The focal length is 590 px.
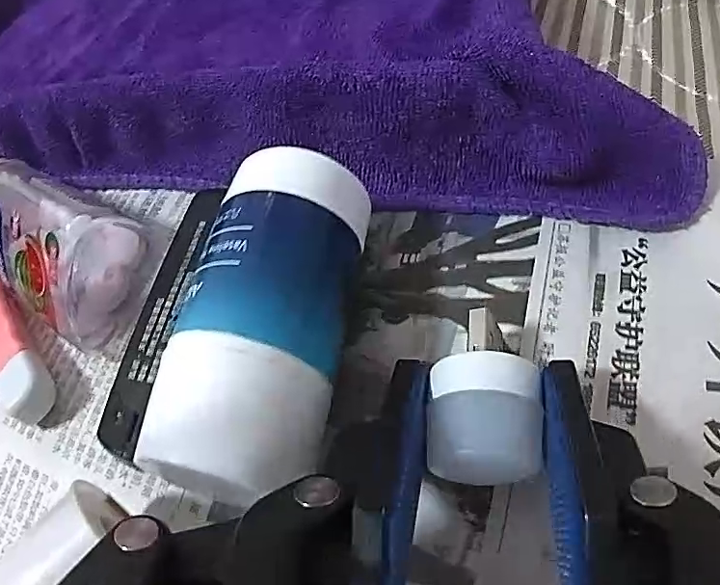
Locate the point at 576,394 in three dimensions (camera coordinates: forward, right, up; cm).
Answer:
(10.1, 3.8, -1.9)

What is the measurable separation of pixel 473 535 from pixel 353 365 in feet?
0.158

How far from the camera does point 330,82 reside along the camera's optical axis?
140 millimetres

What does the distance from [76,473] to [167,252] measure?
0.064 m

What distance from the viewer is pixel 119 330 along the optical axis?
0.523 ft

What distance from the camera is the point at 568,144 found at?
13.3 cm

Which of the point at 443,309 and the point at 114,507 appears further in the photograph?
the point at 443,309

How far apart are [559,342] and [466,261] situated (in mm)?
32

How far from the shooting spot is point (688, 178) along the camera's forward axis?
0.130 meters

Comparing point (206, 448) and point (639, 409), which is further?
point (639, 409)

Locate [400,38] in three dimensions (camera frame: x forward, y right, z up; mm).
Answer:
(198, 12, 90)

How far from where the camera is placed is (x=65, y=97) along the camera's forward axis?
0.545ft

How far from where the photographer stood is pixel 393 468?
8.4cm

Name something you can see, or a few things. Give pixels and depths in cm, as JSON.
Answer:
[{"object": "blue-and-white bottle", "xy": [259, 325], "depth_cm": 10.3}, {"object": "small white jar", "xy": [485, 412], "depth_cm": 10.4}]

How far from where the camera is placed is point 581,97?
0.125 m

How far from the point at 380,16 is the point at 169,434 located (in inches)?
6.88

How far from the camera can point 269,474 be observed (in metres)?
0.097

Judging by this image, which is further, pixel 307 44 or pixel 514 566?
pixel 307 44
